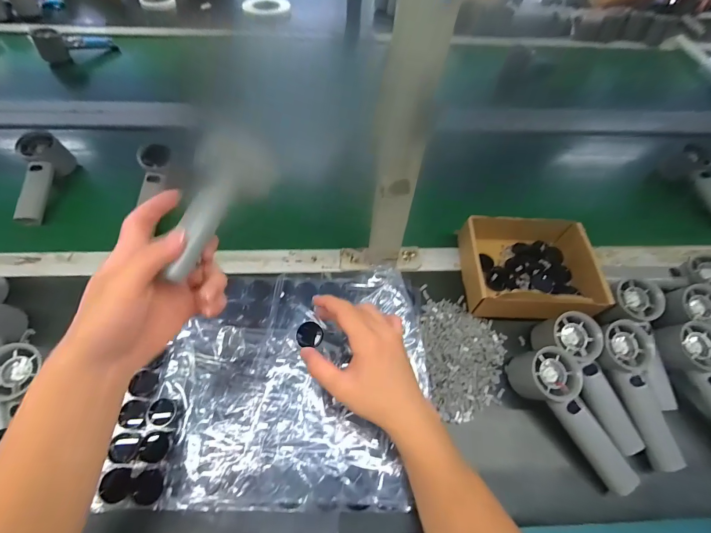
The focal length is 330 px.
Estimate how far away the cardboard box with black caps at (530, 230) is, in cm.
45.7
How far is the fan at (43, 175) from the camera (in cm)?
53.6
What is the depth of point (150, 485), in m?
0.329
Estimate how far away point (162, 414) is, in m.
0.353
